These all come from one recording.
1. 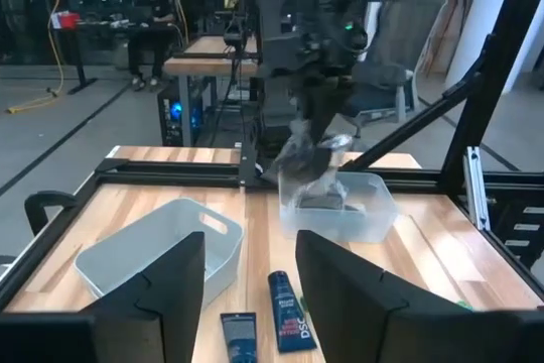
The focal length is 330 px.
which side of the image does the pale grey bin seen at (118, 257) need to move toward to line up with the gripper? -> right
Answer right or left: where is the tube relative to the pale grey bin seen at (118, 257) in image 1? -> right
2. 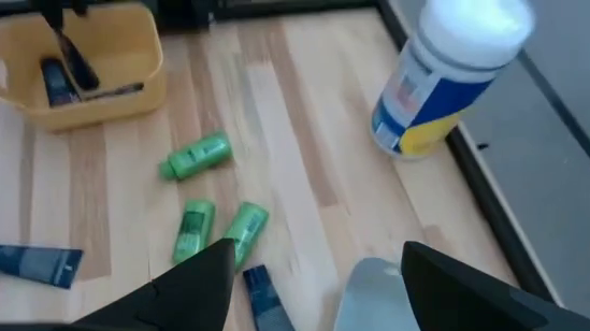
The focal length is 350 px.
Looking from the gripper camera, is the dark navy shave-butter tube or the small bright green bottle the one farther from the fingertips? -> the dark navy shave-butter tube
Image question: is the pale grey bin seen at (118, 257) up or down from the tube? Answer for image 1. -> up
